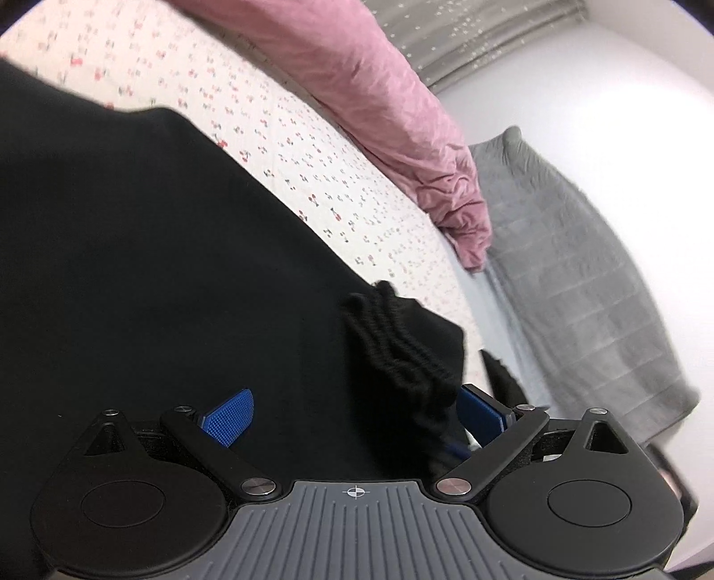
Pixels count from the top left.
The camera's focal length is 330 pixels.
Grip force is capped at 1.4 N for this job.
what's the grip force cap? 1.4 N
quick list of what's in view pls black cloth, white floral sheet, pink fabric, grey quilted item, gripper
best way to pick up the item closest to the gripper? Pinch a raised fold and lift slowly so it doesn't snag or drag other things along.
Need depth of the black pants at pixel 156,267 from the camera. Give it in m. 0.140
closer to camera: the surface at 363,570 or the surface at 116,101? surface at 363,570
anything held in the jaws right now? No, the jaws are open and nothing looks clamped between them.
